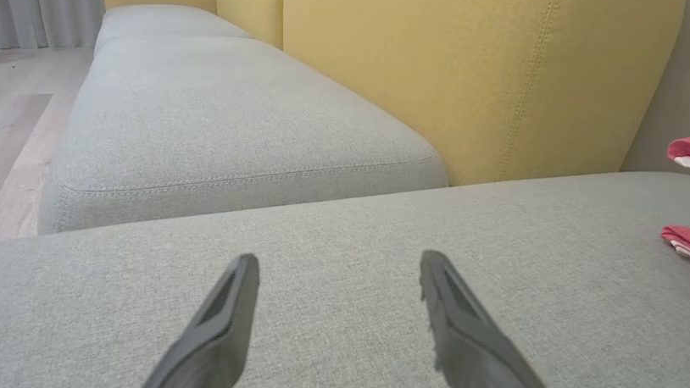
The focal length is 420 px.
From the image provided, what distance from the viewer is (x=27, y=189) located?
110.0 centimetres

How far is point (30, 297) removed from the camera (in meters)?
0.235

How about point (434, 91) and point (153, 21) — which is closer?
point (434, 91)

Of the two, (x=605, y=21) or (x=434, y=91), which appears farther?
(x=434, y=91)

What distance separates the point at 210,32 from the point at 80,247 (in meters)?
1.396

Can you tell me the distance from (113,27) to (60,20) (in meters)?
1.844

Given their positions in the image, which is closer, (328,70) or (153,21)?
(328,70)

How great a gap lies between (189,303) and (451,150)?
1.815 feet

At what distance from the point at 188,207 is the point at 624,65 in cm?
62.6

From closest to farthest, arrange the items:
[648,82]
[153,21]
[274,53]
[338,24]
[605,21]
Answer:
1. [605,21]
2. [648,82]
3. [338,24]
4. [274,53]
5. [153,21]

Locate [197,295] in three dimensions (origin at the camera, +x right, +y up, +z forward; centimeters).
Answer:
(-8.9, -6.1, 24.4)

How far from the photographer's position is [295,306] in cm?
23.9

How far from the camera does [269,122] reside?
1.986 ft

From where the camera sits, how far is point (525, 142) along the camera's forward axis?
2.031ft

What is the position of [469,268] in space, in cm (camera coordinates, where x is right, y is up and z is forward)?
(8.6, -5.2, 28.6)

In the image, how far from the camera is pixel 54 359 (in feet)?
0.632

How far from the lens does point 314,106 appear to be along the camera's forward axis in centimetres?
68.8

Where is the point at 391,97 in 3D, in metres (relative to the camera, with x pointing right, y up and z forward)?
(0.092, 0.192, 0.852)

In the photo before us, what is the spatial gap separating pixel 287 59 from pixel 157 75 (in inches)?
15.66

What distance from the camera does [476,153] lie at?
661 millimetres

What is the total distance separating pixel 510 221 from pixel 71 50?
3.422 m

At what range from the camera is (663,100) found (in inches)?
27.02

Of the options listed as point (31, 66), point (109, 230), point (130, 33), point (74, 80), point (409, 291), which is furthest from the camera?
point (31, 66)
